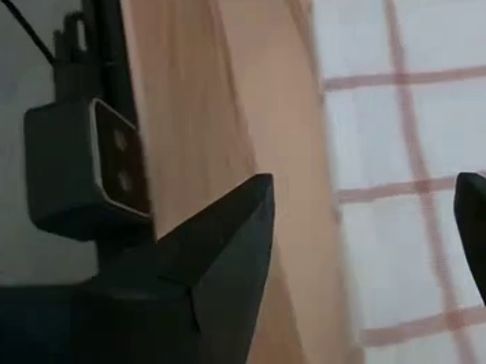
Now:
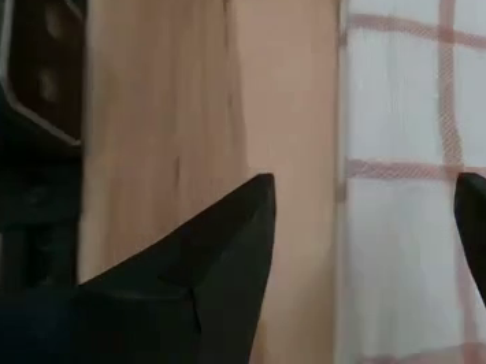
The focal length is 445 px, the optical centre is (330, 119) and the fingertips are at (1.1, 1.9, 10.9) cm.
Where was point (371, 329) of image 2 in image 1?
[372, 312]
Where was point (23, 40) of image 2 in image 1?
[105, 157]
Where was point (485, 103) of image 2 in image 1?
[441, 125]
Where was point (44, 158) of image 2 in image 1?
[125, 226]
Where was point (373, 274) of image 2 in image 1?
[368, 275]
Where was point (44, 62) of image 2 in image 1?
[119, 166]
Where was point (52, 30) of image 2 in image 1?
[120, 146]
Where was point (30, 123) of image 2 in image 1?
[119, 209]
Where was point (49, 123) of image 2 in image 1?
[130, 207]
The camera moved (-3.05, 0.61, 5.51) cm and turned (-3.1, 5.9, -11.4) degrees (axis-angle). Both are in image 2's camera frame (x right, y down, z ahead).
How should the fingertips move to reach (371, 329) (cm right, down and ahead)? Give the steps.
Match in image 1: (372, 312)
Lens distortion: small
Without the rotation = (372, 312) rotated by (3.1, -5.9, 11.4) degrees = (290, 284)
Disparity in x = 290 − 371 = -81 px
Pixels from centre = 290 − 330 = -40 px
Depth = (focal length × move right − pixels from centre × move ahead) / disparity = (445 × (-3.05) − (-40) × 5.51) / (-81) = (-1357.25 − (-220.4)) / (-81) = -1136.85 / (-81) = 14.0 cm
Right of the camera = (x − centre x) × depth / focal length = (371 − 330) × 14.0 / 445 = 1.3 cm
Down from the camera = (y − centre y) × depth / focal length = (329 − 119) × 14.0 / 445 = 6.6 cm
From the fingertips = (right, down, depth) − fingertips = (1.3, 6.6, 14.0) − (1.1, 1.9, 10.9) = (0.2, 4.7, 3.1) cm
If I closed now, would that point be between the fingertips? no
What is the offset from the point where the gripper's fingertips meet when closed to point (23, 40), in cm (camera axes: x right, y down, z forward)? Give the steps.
Match in image 1: (105, 157)
Lens distortion: small
Without the rotation = (105, 157) rotated by (3.1, -5.9, 11.4) degrees = (44, 82)
Disparity in y = 82 − 40 = 42 px
Pixels from centre = 82 − 119 = -37 px
Depth = (focal length × move down − pixels from centre × move ahead) / disparity = (445 × 0.61 − (-37) × 5.51) / 42 = (271.45 − (-203.87)) / 42 = 475.32 / 42 = 11.3 cm
Right of the camera = (x − centre x) × depth / focal length = (23 − 330) × 11.3 / 445 = -7.8 cm
Down from the camera = (y − centre y) × depth / focal length = (40 − 119) × 11.3 / 445 = -2.0 cm
From the fingertips = (right, down, depth) − fingertips = (-7.8, -2.0, 11.3) − (1.1, 1.9, 10.9) = (-8.9, -3.9, 0.4) cm
If I closed now, would that point be between the fingertips? no
